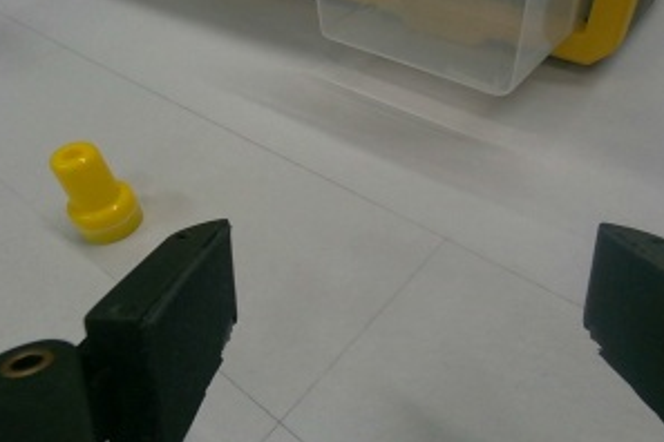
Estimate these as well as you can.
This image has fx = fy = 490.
Query: Is a finger opening of 5.1 cm too small for the yellow peg? Reply YES or NO.
Result: NO
Query: If the organizer at (611, 5) were picked up and set down at the yellow peg, which way would it have moved across the image: left or right?
Result: left
Query: In the photo, compared with the organizer at (611, 5), is the yellow peg down or up?
Result: down
